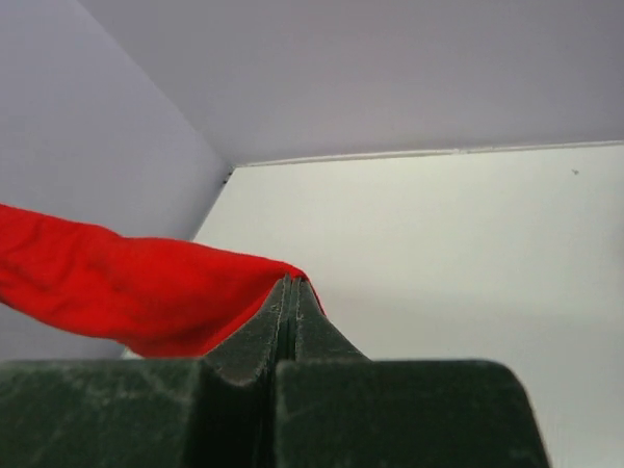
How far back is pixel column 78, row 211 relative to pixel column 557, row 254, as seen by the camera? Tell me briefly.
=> I'd say 276 mm.
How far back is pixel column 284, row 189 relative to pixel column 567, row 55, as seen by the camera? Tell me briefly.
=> I'd say 375 mm.
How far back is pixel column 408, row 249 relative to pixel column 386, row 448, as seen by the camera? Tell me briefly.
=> I'd say 635 mm.
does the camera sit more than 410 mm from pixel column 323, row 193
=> yes
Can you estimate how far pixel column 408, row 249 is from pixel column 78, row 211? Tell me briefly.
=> Roughly 656 mm in a straight line.
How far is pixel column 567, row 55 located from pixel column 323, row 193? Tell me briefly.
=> They're about 465 mm apart.
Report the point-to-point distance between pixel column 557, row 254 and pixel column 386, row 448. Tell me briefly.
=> It comes to 613 mm.
